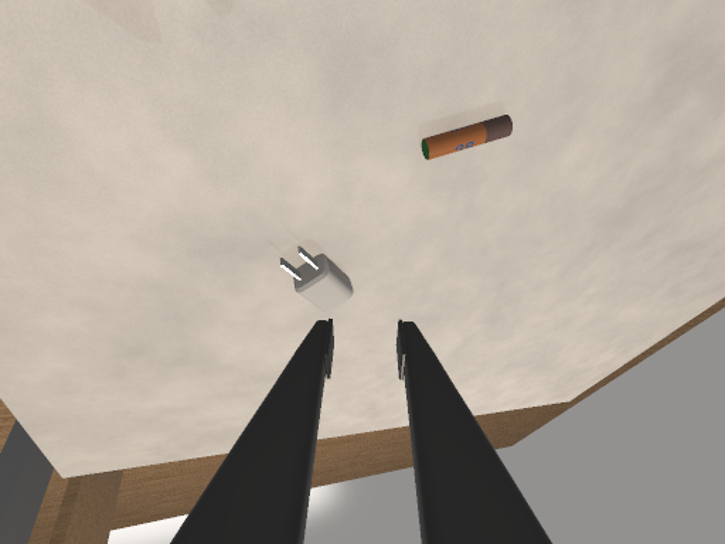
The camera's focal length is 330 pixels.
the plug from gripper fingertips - 8.4 cm
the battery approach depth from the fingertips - 9.1 cm
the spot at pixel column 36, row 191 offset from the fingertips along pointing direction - 5.2 cm
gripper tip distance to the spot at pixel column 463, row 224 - 13.4 cm
